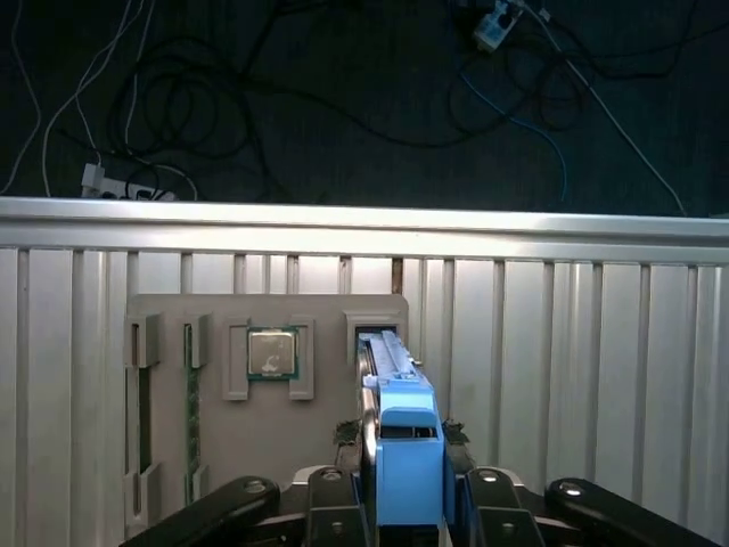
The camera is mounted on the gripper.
- direct distance the small square chip at (271, 352)–the disk at (404, 427): 202 millimetres.
- farther one between the grey holder at (309, 446) and the spot at (313, 108): The spot at (313, 108).
- far object the disk at (404, 427) vs the spot at (162, 340): The spot at (162, 340).
- the shiny table at (592, 343) depth (from camera): 357 millimetres.
- depth of the thin green card at (191, 399): 318 millimetres.
- distance camera to the small square chip at (271, 352): 322 millimetres.
